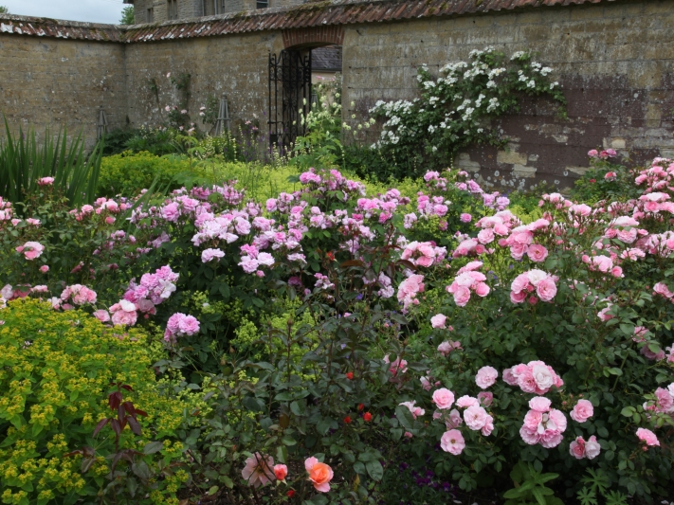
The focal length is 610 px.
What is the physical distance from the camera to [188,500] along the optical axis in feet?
6.26

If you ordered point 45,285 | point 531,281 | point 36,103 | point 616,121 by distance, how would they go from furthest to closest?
1. point 36,103
2. point 616,121
3. point 45,285
4. point 531,281

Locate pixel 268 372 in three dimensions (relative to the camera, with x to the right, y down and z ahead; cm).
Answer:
(-23, 40, 206)

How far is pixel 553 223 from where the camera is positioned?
8.73 feet

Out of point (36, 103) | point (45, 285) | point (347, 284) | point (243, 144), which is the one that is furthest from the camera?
point (36, 103)

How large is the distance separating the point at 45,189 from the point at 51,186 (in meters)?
0.05

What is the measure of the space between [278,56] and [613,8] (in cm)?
603

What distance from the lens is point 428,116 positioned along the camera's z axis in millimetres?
8390

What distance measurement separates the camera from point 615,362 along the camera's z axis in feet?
7.80

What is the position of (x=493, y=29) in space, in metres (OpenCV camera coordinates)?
(2.00, -2.85, 7.84)

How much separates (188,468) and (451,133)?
6960mm

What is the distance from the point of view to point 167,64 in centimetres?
1341

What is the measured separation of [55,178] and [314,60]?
14591mm

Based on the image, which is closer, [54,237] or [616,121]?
[54,237]

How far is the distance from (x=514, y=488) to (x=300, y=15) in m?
9.47

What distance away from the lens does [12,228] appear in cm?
313

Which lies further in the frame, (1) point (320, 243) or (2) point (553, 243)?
(1) point (320, 243)

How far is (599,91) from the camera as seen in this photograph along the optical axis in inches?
277

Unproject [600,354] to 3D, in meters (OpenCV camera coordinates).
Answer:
(0.94, 0.37, 2.19)

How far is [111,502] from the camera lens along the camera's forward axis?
172cm

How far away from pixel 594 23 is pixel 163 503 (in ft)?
23.0

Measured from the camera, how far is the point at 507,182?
316 inches

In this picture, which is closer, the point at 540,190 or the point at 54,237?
the point at 54,237
